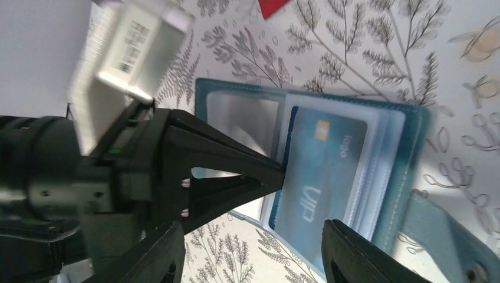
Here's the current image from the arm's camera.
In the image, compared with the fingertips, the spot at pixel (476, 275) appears lower.
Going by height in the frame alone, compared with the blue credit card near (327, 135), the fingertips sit lower.
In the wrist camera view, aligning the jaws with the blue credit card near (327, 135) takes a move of 41 mm to the right and 13 mm up.
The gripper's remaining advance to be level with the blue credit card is 64 mm.
